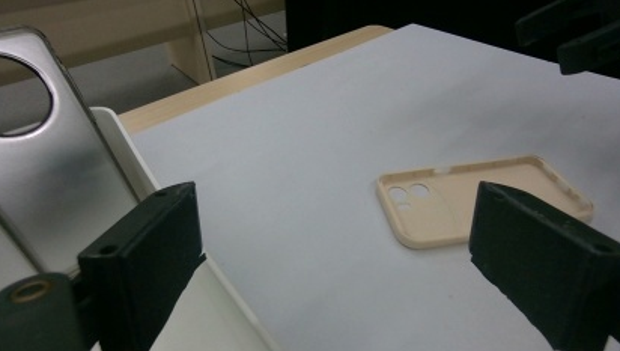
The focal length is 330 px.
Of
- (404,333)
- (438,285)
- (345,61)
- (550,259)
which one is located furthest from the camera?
(345,61)

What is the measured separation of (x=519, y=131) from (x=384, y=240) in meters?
0.231

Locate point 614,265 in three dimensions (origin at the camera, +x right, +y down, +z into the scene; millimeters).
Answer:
(57, 17, 60)

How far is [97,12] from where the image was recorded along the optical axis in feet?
4.317

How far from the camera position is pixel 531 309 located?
0.075 m

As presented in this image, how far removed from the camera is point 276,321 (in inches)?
8.56

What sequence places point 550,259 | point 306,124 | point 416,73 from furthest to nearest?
point 416,73 > point 306,124 > point 550,259

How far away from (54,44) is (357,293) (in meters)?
1.609

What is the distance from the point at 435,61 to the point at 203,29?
1412mm

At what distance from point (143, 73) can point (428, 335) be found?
226.5 centimetres

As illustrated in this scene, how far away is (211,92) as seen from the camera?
49.7cm

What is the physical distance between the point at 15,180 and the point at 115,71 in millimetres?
2238

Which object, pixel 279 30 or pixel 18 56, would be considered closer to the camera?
pixel 18 56

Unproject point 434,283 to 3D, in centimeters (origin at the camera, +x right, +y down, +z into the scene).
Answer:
(9.0, 7.8, 23.6)

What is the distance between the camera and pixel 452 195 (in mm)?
299

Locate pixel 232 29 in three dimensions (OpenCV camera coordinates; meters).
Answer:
(-0.531, -1.000, 2.227)

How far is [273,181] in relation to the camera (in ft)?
1.045

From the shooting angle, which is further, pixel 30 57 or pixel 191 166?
pixel 191 166

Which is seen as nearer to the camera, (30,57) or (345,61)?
(30,57)

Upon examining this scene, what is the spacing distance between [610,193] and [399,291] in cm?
23.0

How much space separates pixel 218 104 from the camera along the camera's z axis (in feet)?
1.406

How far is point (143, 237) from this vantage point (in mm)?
68

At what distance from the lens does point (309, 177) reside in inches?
12.70
